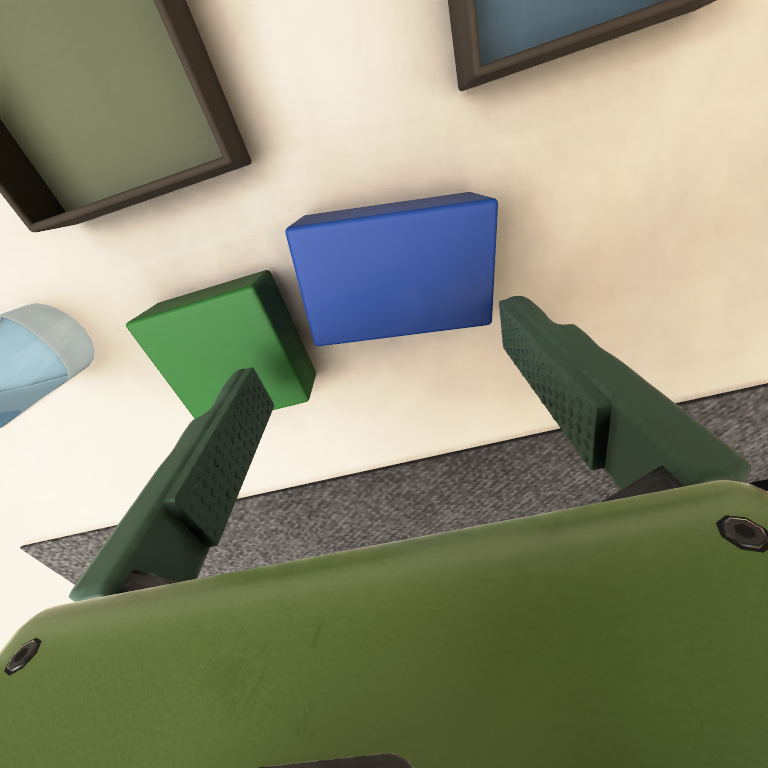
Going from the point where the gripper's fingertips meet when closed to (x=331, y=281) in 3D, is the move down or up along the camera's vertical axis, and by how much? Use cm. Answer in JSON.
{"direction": "up", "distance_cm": 3.0}

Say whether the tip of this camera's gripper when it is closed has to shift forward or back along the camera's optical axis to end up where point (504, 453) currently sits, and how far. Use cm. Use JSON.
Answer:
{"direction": "forward", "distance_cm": 9.7}

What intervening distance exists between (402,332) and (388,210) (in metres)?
0.049

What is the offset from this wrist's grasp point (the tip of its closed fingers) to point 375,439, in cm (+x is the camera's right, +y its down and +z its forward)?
(-0.3, 5.0, 9.0)

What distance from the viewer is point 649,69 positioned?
135 mm

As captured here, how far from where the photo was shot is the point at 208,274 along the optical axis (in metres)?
0.173

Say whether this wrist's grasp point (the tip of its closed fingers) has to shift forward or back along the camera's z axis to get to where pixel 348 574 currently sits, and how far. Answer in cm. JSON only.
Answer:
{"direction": "back", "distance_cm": 10.0}

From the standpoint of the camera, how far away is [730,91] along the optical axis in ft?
0.458

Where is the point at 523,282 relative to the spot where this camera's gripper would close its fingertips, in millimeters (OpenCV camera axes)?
(77, -42, 34)

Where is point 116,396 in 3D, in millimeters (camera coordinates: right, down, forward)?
(-166, 8, 211)

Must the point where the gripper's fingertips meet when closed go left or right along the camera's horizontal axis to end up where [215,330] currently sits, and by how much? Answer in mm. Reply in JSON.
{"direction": "left", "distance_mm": 75}

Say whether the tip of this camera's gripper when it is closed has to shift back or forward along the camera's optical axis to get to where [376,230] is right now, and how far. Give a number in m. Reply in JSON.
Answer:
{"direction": "back", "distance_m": 0.019}

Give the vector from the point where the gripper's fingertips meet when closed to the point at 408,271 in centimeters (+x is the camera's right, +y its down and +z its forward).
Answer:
(1.3, -3.4, -1.0)

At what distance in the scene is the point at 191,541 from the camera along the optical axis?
9.5 centimetres

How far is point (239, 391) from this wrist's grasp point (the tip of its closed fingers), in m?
0.057

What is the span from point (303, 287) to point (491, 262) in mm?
76

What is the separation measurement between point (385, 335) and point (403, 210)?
0.050m

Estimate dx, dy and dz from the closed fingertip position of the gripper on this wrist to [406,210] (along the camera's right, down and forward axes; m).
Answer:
(0.011, -0.053, -0.020)

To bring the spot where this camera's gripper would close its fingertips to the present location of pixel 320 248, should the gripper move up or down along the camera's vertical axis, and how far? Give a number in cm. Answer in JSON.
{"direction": "up", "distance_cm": 4.1}

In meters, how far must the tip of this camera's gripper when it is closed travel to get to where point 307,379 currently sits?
0.057
